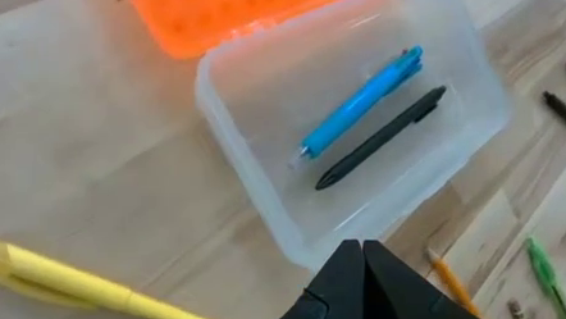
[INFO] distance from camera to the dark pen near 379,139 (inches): 11.2
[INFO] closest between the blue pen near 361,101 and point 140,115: point 140,115
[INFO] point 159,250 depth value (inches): 8.7
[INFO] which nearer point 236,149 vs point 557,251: point 236,149
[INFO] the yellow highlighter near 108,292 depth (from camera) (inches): 7.9
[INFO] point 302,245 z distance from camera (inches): 10.0
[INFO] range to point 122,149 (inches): 8.9
